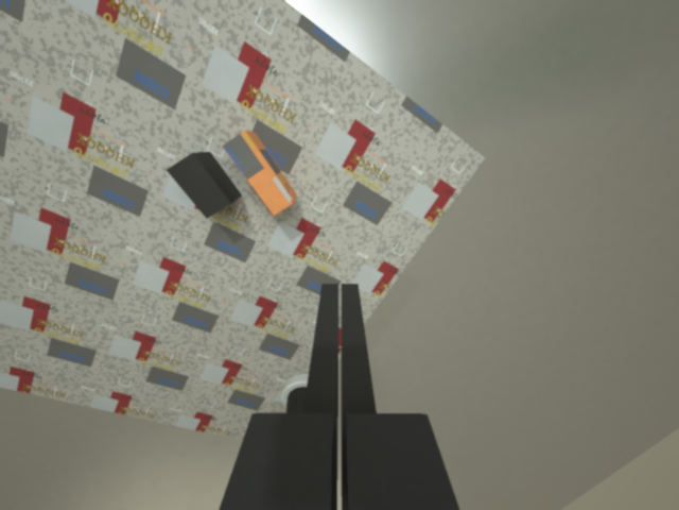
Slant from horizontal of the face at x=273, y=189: 0 degrees
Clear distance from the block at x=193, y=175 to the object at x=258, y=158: 3 cm
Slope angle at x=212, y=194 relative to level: 0 degrees
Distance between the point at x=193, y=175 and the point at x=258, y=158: 8 cm
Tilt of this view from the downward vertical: 24 degrees
